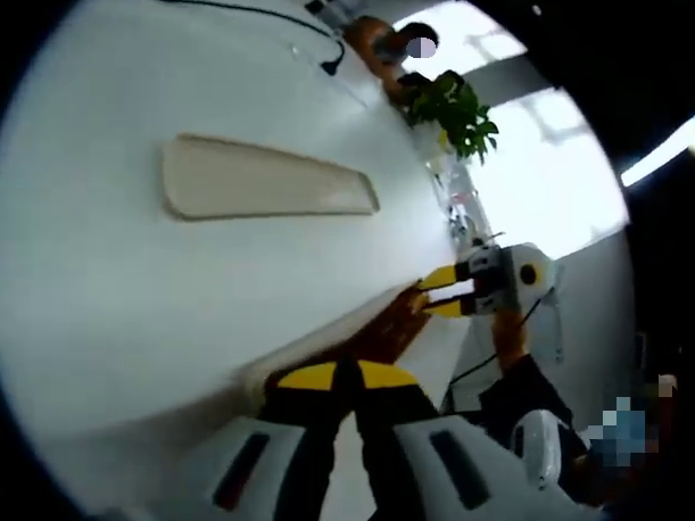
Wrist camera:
Query: How much deeper does the spot at 428,239 sit in the image than the spot at 257,142? (Unit: cm)
Result: Roughly 27.6 centimeters.
Query: Between the spot at 281,245 and the spot at 403,131, which is nearer the lens?
Result: The spot at 281,245.
Query: Estimate depth: the spot at 379,147. (Unit: cm)
Result: Roughly 38.3 centimeters.
Query: How far from the camera would you say the spot at 193,214 is? (Unit: cm)
Result: Roughly 9.9 centimeters.
Query: the depth at the spot at 356,88? (Unit: cm)
Result: Roughly 43.4 centimeters.
Query: Distance between the spot at 257,142 and the spot at 403,131 please
(Unit: cm)
Result: Roughly 66.5 centimeters.
